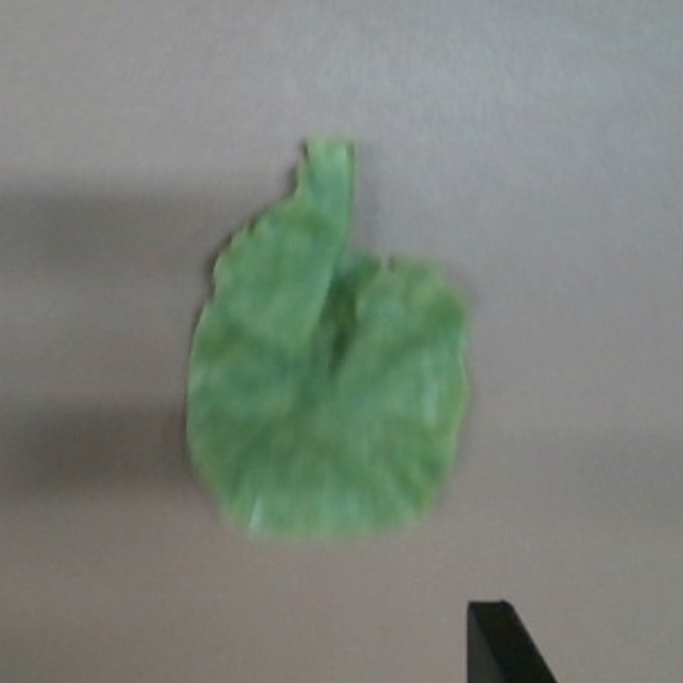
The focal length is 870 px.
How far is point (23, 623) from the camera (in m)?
0.321
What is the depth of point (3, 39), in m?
0.291
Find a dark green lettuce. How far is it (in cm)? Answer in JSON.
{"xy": [329, 376], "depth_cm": 30.4}
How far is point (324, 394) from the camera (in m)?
0.305
